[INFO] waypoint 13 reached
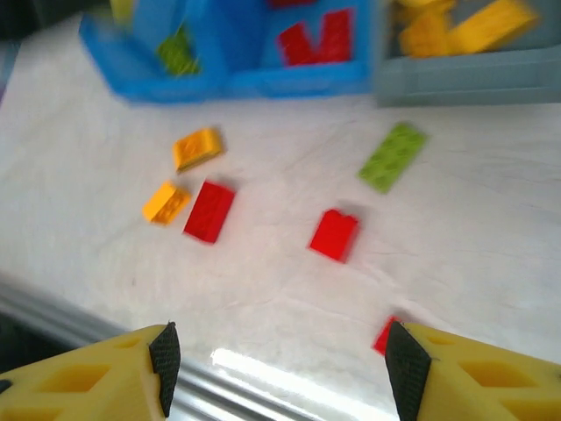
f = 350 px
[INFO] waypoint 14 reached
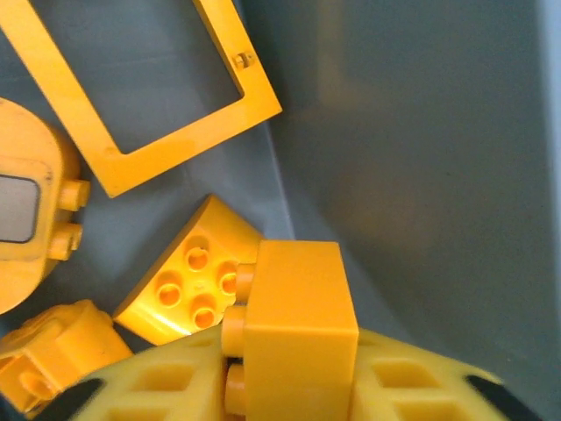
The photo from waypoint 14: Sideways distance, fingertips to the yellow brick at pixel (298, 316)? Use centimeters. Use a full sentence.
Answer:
To be in line with the yellow brick at pixel (298, 316), the fingertips should slide 0.3 cm right.
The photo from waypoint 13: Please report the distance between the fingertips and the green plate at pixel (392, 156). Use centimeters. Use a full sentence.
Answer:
The distance separating the green plate at pixel (392, 156) from the fingertips is 26.1 cm.
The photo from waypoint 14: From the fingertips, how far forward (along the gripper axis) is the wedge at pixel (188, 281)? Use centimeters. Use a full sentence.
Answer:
Moving straight along its axis, the tool tip reaches the level of the wedge at pixel (188, 281) after 3.7 cm.
